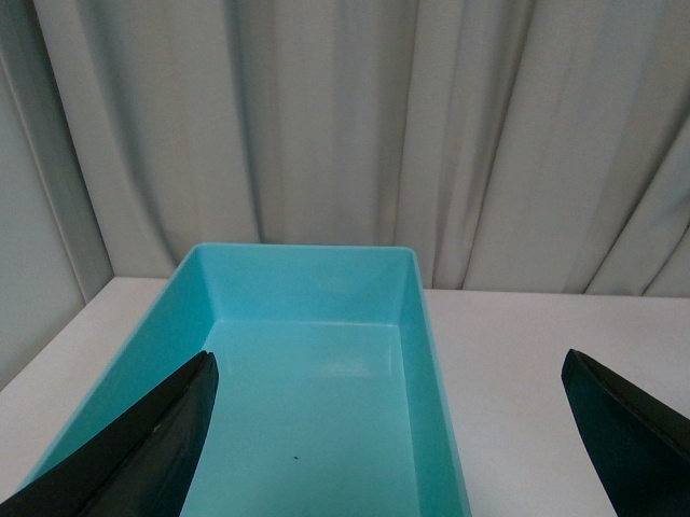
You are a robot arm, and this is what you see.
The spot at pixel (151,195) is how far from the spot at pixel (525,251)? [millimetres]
Somewhere around 476 mm.

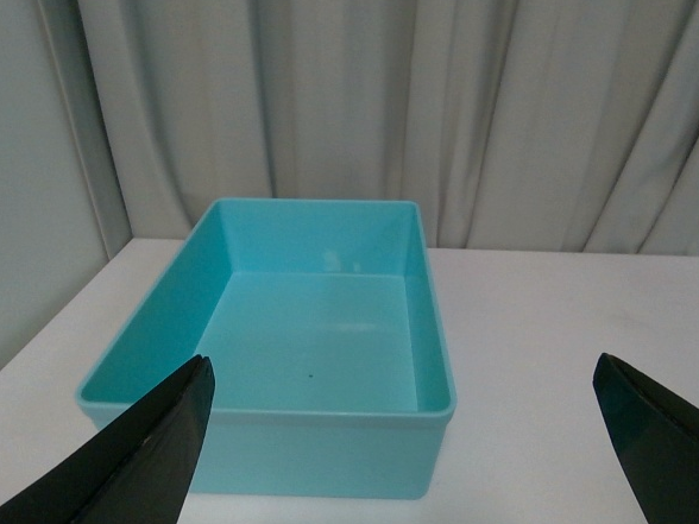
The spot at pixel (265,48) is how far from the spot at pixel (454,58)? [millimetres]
Somewhere around 208 mm.

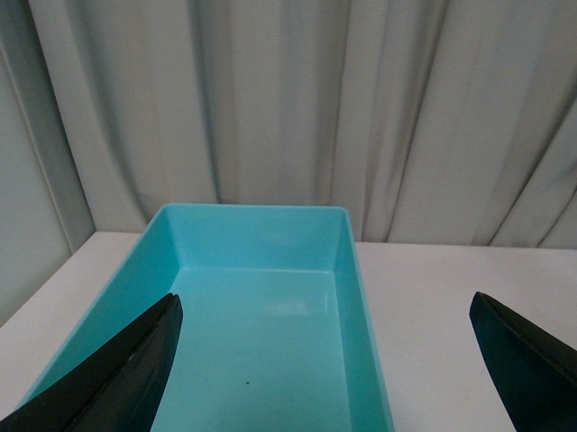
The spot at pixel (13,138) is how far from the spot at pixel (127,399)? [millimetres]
Somewhere around 486 mm.

